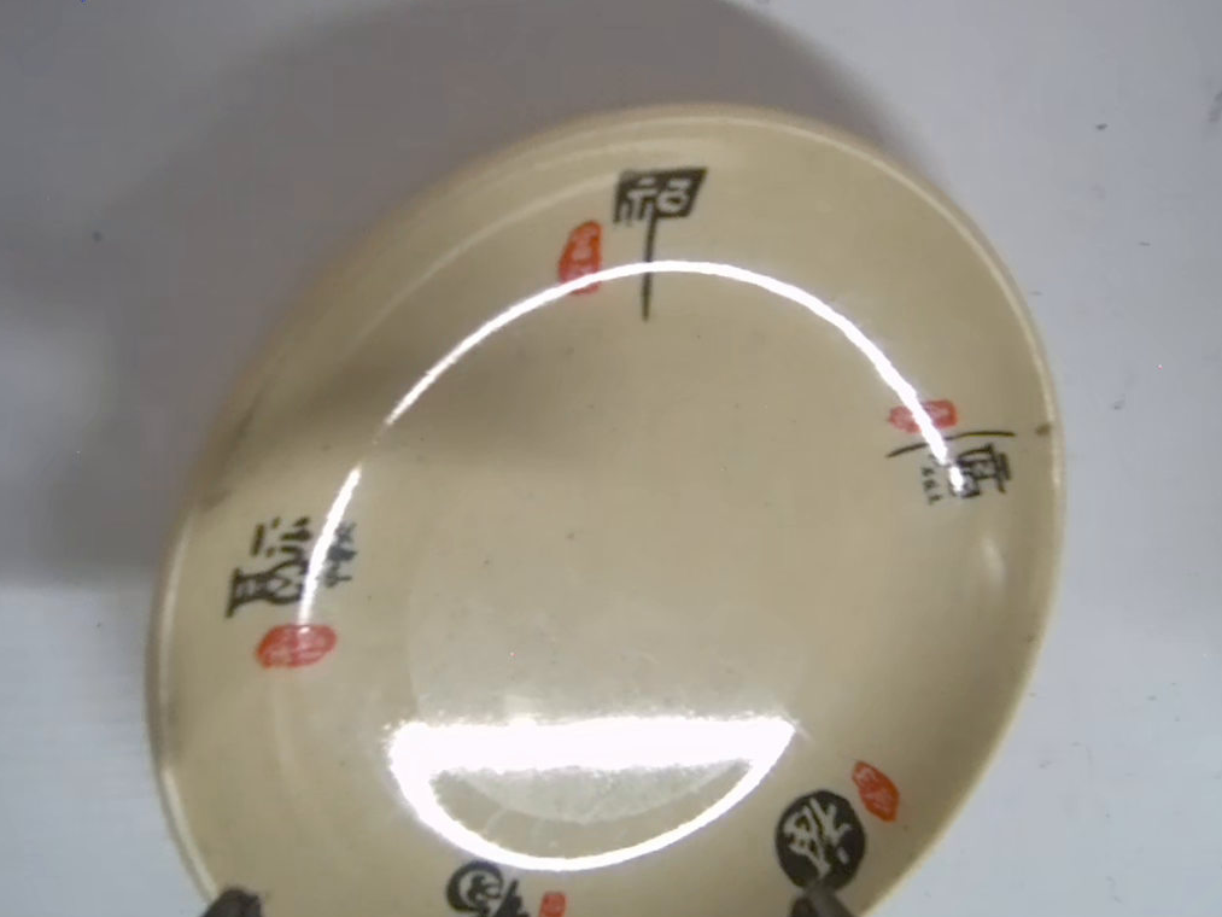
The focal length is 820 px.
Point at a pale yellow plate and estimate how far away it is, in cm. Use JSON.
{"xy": [608, 571], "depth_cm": 13.5}
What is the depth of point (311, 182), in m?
0.105
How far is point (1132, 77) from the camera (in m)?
0.139
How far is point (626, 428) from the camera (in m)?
0.129
